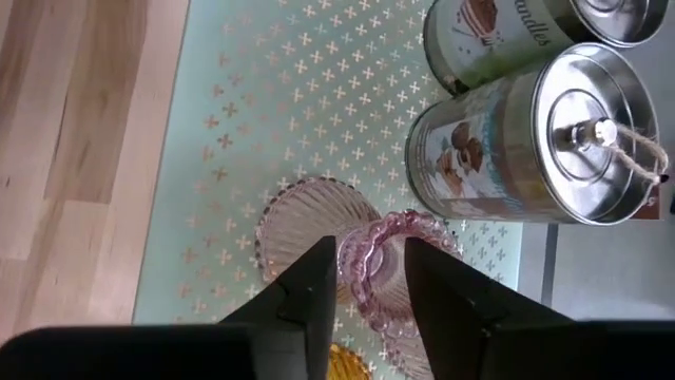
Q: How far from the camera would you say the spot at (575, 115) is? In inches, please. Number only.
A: 5.4
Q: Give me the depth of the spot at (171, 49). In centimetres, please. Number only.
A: 29.7
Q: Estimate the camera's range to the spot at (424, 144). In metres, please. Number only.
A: 0.193
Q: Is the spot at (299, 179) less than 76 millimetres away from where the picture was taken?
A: No.
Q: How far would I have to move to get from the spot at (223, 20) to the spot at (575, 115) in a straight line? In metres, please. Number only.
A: 0.165
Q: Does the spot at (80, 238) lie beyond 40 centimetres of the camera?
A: No.
